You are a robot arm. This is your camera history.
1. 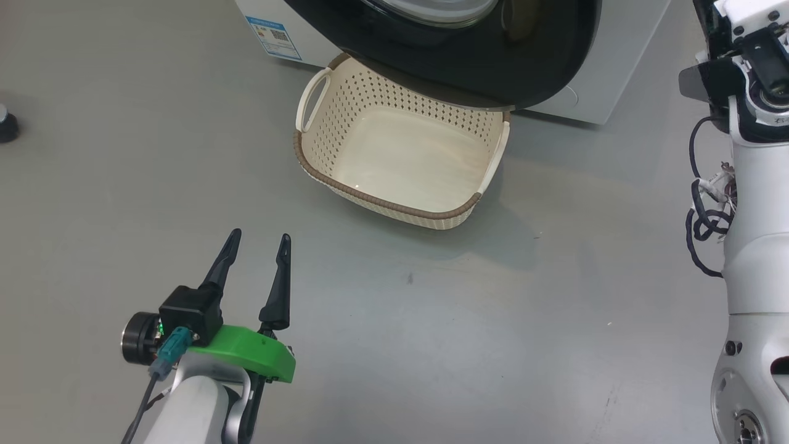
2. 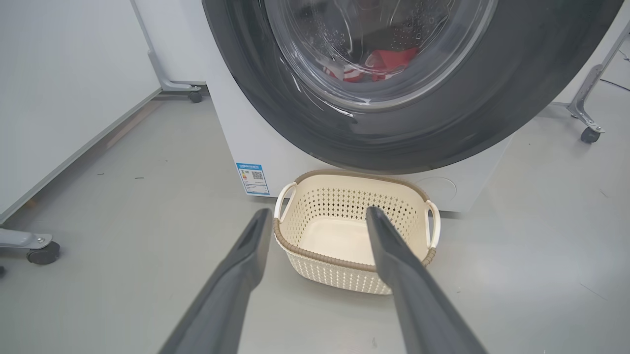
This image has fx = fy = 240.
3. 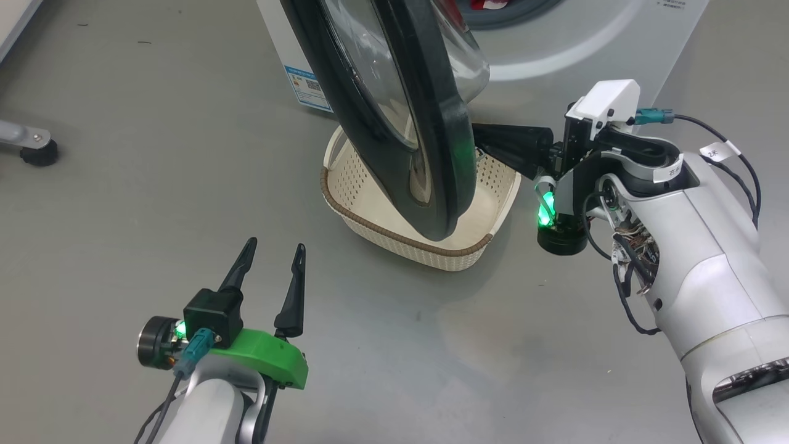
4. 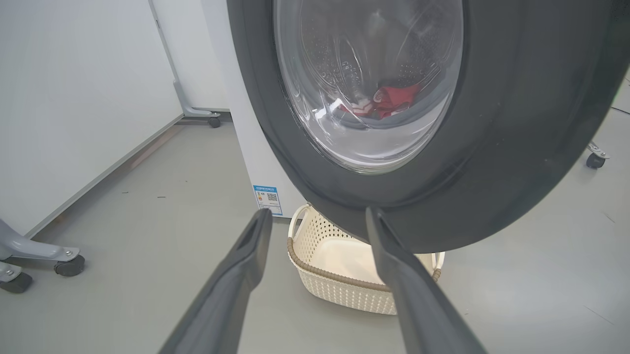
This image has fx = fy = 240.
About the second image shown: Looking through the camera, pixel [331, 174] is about 0.521 meters away.
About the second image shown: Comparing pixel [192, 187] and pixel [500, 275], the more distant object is pixel [192, 187].
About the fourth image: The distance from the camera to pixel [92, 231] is 0.706 meters.
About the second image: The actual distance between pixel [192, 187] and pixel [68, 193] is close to 0.416 meters.
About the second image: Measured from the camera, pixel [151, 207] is 0.668 meters away.
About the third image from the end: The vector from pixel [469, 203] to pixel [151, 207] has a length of 0.818 meters.
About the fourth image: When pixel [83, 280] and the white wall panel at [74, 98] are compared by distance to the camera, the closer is pixel [83, 280].
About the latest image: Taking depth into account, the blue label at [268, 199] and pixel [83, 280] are 0.498 meters apart.
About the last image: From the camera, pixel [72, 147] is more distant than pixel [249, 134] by 0.200 meters.
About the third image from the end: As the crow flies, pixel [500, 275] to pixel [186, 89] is 1.361 meters.
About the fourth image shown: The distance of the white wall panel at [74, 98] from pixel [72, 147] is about 0.154 meters.
